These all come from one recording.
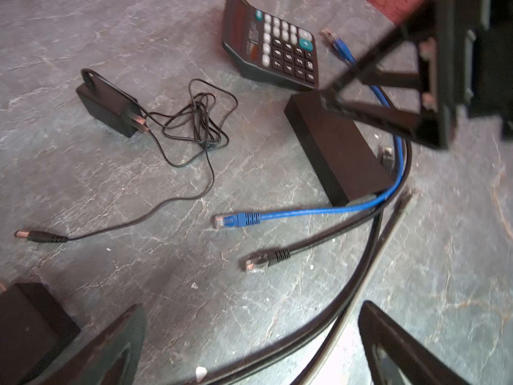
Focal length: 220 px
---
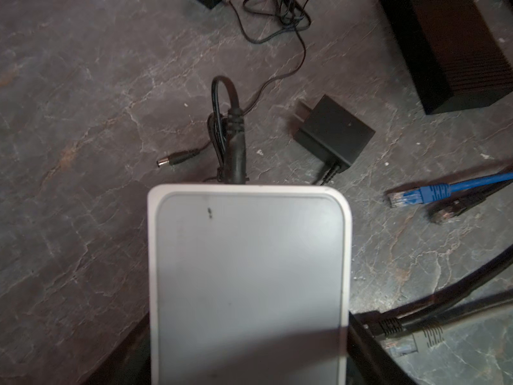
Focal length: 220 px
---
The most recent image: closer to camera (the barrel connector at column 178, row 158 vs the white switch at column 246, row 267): white switch
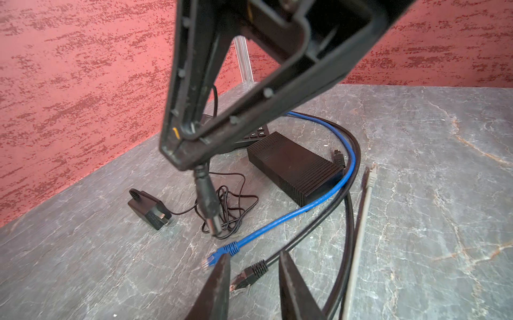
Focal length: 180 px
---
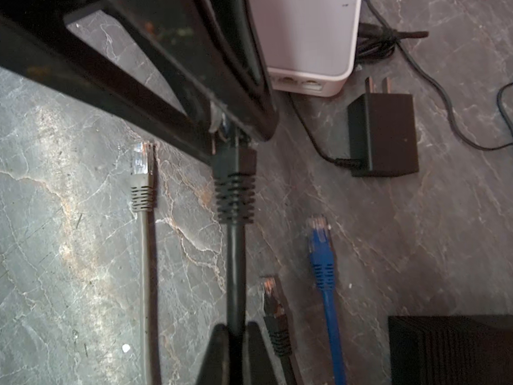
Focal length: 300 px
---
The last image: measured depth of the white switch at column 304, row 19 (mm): 184
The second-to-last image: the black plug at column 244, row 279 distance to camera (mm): 175
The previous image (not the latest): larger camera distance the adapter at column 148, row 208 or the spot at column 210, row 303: adapter at column 148, row 208
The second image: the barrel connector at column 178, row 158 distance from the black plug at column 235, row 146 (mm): 115
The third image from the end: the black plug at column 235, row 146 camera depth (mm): 79
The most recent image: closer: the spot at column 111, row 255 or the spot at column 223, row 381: spot at column 223, row 381
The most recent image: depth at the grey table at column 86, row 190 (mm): 184
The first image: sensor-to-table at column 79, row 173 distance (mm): 205
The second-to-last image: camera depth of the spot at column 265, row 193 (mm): 263
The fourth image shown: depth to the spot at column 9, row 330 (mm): 170
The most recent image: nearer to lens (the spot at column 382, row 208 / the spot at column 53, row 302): spot at column 53, row 302
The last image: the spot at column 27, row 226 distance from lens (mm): 176
